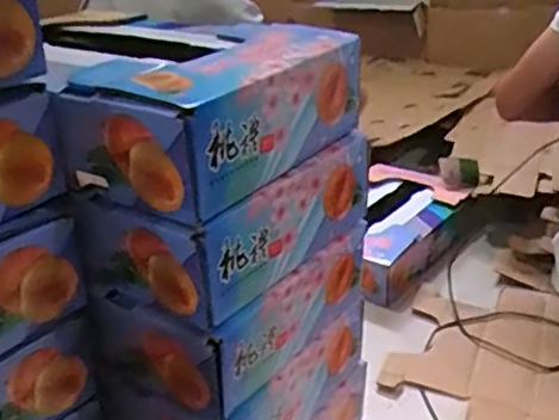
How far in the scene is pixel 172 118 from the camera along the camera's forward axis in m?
0.450

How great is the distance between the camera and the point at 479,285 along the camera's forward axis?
1284 mm

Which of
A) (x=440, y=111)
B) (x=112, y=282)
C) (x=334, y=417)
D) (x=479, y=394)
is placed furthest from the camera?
(x=440, y=111)

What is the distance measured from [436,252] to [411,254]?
0.397 feet

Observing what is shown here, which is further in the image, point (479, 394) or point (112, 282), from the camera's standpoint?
point (479, 394)

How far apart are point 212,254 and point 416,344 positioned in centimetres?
70.1

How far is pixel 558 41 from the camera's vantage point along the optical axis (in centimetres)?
108.3

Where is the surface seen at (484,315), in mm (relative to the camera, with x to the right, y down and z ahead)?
(357, 184, 1178)

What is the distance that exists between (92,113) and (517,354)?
2.794 ft

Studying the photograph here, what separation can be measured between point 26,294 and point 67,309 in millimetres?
46

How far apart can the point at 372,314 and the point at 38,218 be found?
0.768m

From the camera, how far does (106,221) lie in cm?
53.6

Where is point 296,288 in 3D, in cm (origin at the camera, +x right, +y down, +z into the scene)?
(1.5, 7.2, 61.6)

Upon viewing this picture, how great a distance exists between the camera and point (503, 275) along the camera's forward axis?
52.03 inches

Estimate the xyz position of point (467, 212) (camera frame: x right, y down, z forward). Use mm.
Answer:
(398, 6, 1428)

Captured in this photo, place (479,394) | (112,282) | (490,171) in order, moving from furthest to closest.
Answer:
(490,171), (479,394), (112,282)

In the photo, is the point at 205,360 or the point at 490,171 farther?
the point at 490,171

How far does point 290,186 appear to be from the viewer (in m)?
0.572

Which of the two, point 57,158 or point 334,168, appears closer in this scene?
point 57,158

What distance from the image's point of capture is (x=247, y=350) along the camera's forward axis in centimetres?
57.0

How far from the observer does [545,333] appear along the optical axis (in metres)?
1.131

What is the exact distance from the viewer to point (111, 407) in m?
0.619

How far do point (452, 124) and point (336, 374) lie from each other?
1164 millimetres
